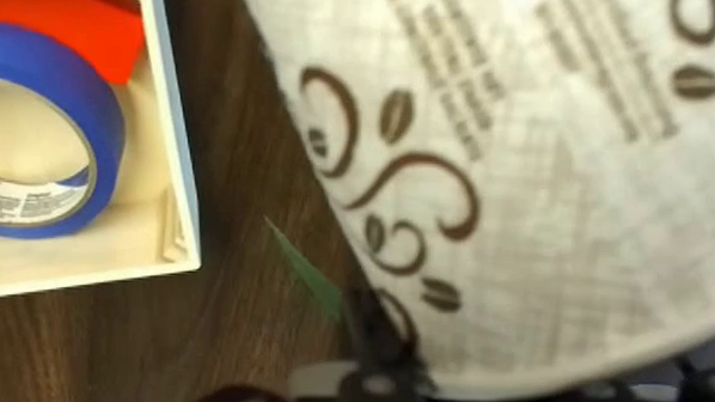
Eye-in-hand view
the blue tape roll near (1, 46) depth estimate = 31.4 centimetres
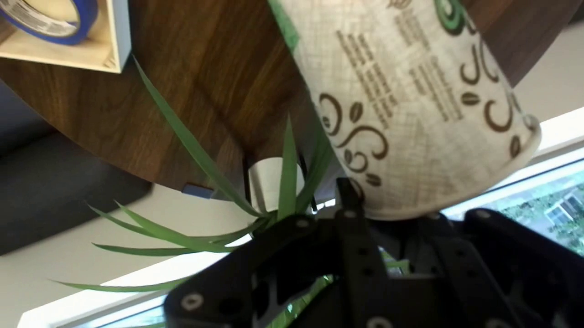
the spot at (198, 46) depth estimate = 41.7 centimetres
